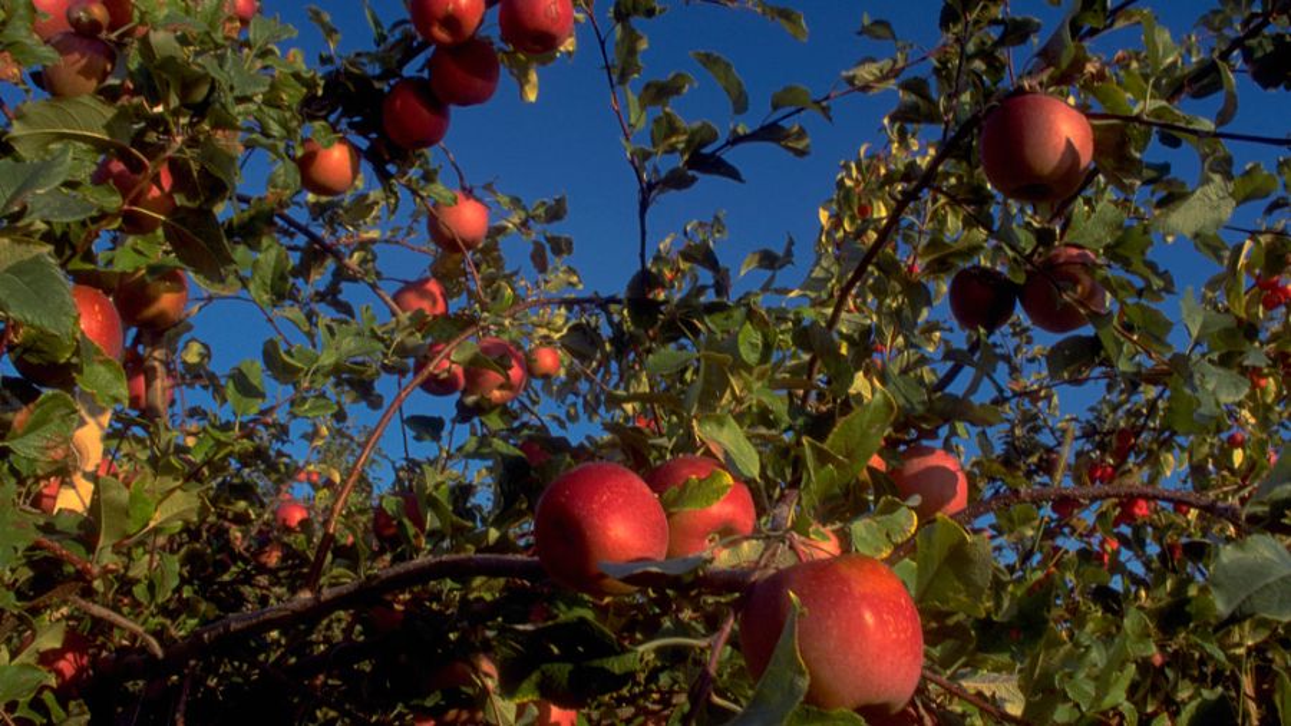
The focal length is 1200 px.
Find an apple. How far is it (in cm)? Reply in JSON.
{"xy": [841, 632], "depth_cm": 49.4}
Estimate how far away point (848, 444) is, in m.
0.557
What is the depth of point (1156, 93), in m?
0.677
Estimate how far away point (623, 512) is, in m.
0.579
